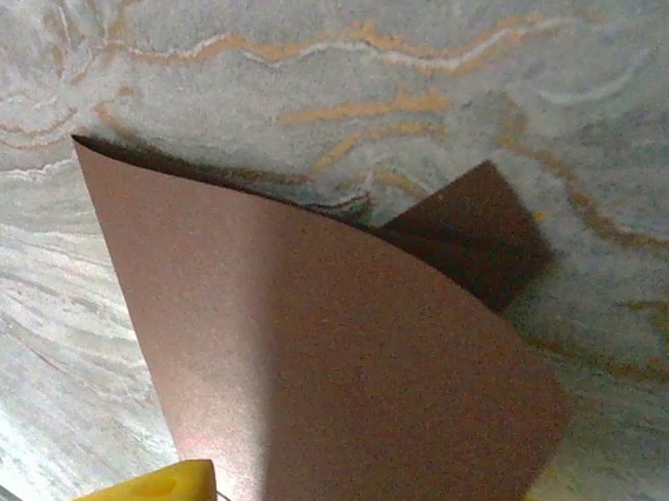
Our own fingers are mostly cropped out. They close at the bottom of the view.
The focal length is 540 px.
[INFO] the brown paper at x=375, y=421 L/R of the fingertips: right
